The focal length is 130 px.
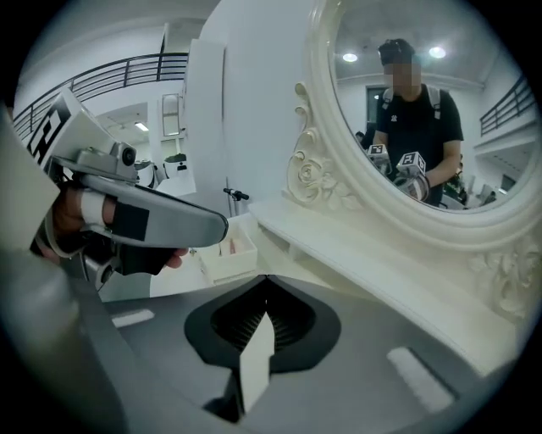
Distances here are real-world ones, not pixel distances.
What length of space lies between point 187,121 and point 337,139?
3.022 ft

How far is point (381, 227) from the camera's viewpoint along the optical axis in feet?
0.638

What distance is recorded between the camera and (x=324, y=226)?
26.5 centimetres

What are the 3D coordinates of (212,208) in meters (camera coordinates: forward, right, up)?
(0.971, -0.449, 0.042)

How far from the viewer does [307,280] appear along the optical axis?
242 mm

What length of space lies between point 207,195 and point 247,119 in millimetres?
616

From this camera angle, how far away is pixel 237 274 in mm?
247

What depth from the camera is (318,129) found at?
24.1cm

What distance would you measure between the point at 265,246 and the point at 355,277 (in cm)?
23.0

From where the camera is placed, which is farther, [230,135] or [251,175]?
[230,135]

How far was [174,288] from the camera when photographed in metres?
0.213

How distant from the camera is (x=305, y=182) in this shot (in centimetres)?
29.9

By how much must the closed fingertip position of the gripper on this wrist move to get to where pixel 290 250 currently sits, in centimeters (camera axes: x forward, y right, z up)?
(17.5, 5.7, -3.1)

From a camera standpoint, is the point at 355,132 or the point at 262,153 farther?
the point at 262,153

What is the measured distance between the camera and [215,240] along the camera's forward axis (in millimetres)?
91

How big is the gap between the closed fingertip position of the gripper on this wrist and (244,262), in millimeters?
150

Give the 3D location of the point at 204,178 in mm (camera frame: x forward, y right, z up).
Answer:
(862, -467, 254)

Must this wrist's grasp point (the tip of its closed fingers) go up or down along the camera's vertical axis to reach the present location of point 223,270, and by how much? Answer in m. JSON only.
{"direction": "down", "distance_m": 0.057}

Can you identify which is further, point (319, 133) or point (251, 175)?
point (251, 175)

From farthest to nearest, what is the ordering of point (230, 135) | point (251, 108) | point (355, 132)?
1. point (230, 135)
2. point (251, 108)
3. point (355, 132)

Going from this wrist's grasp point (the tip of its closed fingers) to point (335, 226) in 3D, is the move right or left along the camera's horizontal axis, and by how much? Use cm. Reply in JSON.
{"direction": "right", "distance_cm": 15.5}

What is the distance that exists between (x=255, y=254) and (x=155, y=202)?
213mm

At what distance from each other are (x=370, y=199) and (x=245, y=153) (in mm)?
598

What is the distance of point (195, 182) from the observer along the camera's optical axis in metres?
0.839

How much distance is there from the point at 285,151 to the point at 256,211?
0.231 meters

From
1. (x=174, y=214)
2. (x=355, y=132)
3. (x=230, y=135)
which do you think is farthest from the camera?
(x=230, y=135)

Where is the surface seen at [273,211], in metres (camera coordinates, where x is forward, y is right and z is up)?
(0.331, 0.011, 0.005)
